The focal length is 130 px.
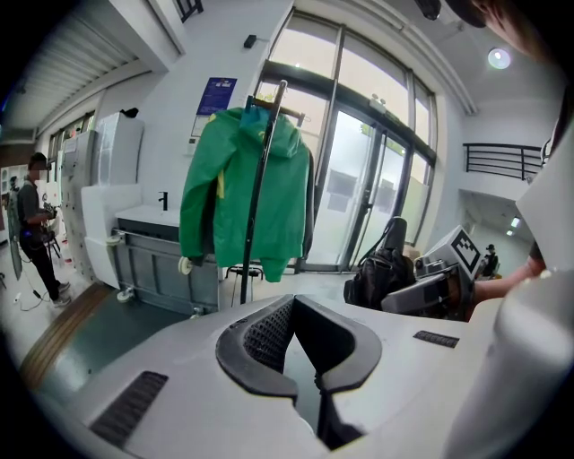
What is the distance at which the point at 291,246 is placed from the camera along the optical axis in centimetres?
62.5

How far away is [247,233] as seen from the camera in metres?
0.429

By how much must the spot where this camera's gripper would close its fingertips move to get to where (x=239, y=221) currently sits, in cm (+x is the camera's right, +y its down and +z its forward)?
(-20.7, -8.4, 41.1)

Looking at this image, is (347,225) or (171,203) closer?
(171,203)

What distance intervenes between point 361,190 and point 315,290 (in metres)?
1.539

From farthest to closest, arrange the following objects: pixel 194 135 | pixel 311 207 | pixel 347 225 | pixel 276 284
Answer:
1. pixel 347 225
2. pixel 276 284
3. pixel 194 135
4. pixel 311 207

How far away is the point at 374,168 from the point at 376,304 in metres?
2.181

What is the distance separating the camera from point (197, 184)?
379mm

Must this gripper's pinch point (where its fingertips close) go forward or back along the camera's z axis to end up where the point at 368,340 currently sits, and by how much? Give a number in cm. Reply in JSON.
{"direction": "back", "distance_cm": 6.5}

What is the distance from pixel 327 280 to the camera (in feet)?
6.275

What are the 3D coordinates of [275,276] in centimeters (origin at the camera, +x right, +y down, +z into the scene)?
(-7.5, 25.3, 70.2)

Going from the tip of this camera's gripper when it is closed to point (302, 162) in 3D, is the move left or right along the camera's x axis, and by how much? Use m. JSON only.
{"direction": "right", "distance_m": 0.049}

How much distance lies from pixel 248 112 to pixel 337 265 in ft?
7.232

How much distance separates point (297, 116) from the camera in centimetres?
47.2

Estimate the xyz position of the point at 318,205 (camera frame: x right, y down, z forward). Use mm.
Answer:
(378, -313, 1729)

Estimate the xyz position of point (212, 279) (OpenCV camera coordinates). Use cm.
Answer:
(-58.7, 37.6, 90.8)

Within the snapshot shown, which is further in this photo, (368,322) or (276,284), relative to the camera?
(276,284)

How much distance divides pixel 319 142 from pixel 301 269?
5.834ft

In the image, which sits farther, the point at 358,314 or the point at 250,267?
the point at 250,267

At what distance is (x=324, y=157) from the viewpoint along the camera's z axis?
1540mm

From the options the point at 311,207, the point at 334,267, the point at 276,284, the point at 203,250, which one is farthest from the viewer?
the point at 334,267

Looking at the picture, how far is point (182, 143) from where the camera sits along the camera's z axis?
37.99 inches

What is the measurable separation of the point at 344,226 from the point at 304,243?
1.403m

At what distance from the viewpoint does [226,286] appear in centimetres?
133.9

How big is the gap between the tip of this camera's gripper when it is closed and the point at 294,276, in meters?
1.828

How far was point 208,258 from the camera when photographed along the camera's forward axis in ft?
2.876

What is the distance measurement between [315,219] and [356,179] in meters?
0.821
